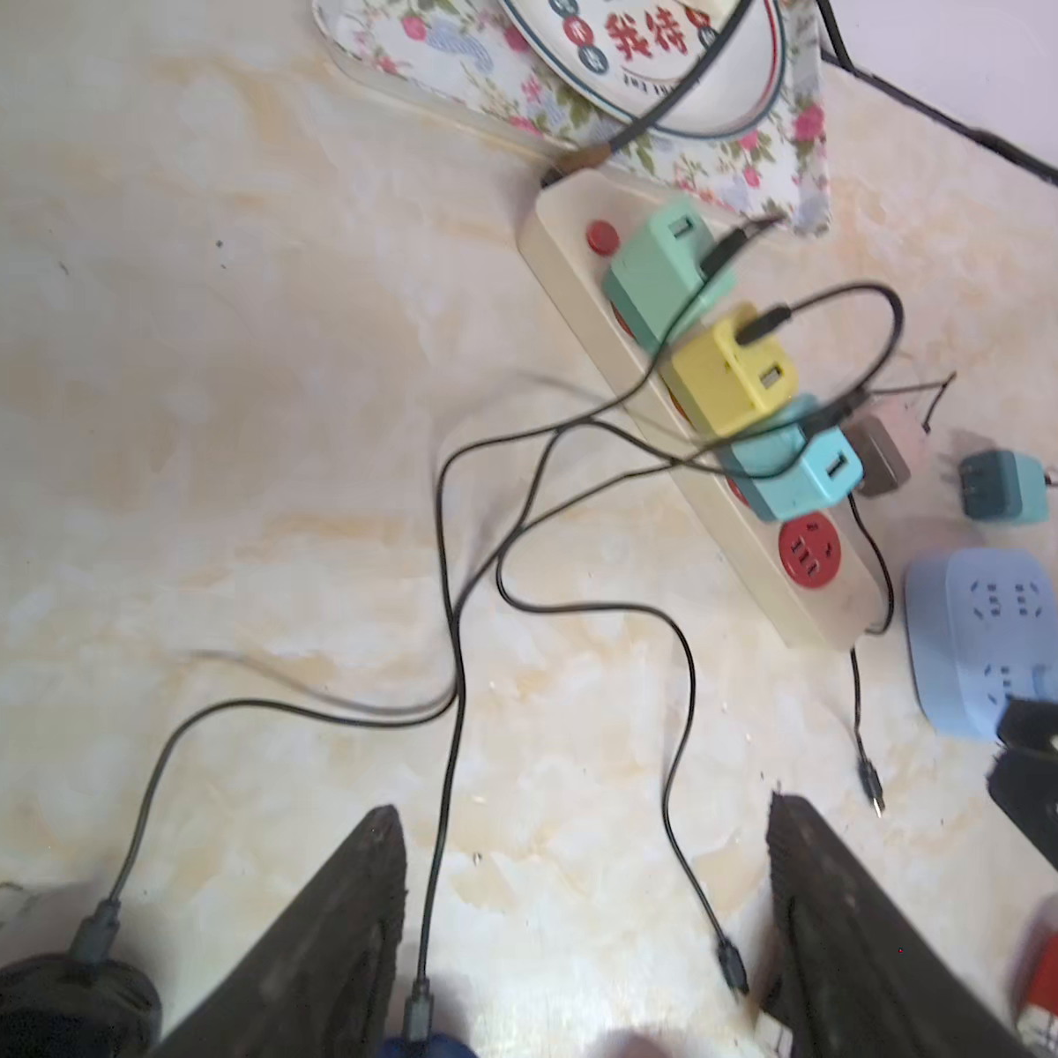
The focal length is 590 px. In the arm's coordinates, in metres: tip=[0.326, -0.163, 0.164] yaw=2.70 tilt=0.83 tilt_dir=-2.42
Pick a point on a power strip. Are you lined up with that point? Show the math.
Power strip: at (816, 592)
Going straight down, the gripper lands at: (425, 755)
Gap right in the picture: about 0.175 m
Gap up in the picture: about 0.064 m
Picture right, in the arm's axes = (cos(yaw), sin(yaw)) = (cos(2.70), sin(2.70)) = (-0.904, 0.427)
Picture up, in the arm's axes = (-sin(yaw), cos(yaw)) = (-0.427, -0.904)
Move = gap right * picture right + gap up * picture up = 0.175 * (-0.904, 0.427) + 0.064 * (-0.427, -0.904) = (-0.186, 0.017) m
Goal = tip + move = (0.326, -0.163) + (-0.186, 0.017) = (0.140, -0.146) m
Distance to move = sqrt((-0.186)^2 + 0.017^2) = 0.187 m
Lined up (within 0.02 m)? 0.187 >= 0.02, so no
